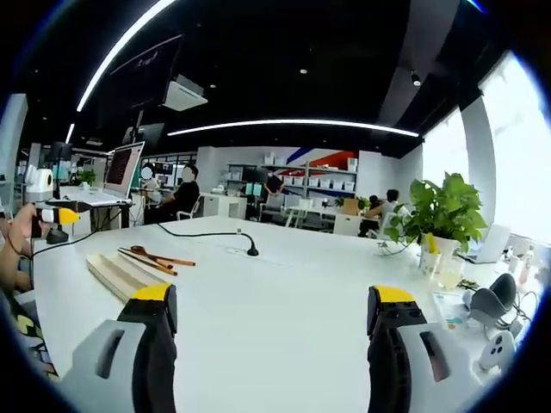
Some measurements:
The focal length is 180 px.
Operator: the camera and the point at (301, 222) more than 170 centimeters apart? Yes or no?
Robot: yes
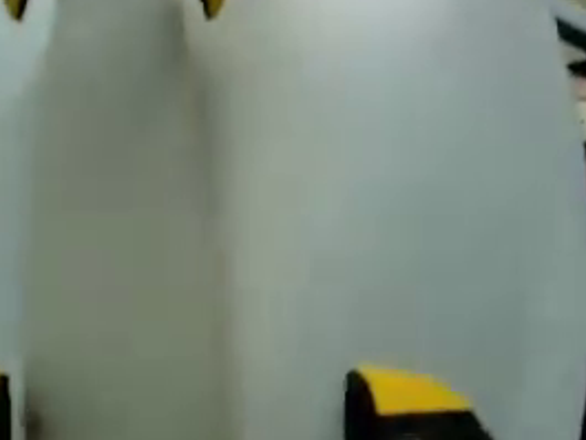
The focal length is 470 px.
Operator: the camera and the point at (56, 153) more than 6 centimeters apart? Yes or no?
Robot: yes
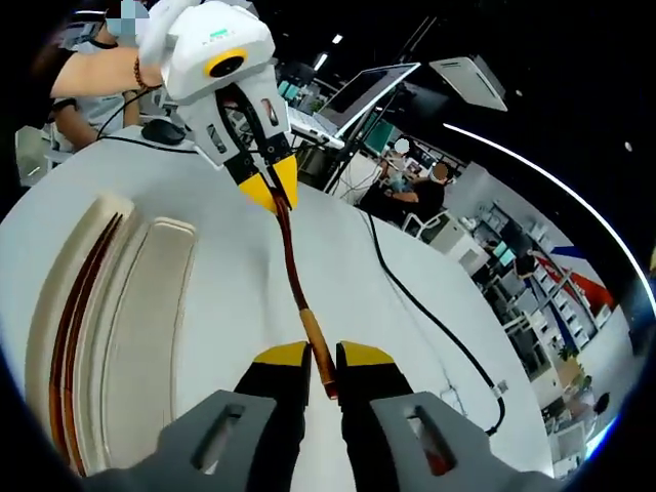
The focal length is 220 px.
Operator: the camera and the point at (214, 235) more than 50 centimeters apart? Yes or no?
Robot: no
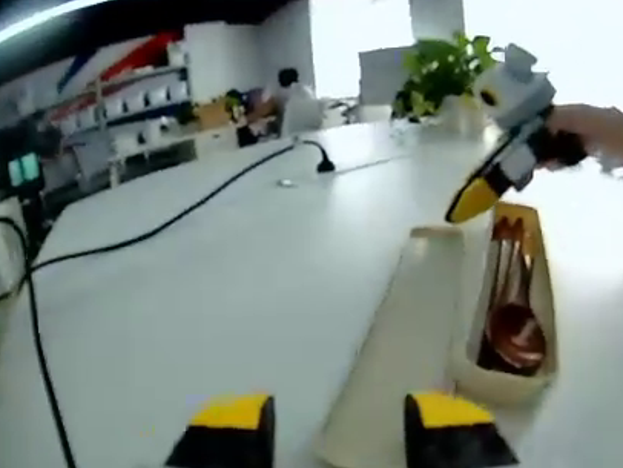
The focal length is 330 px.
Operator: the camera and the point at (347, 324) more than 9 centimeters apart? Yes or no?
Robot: yes
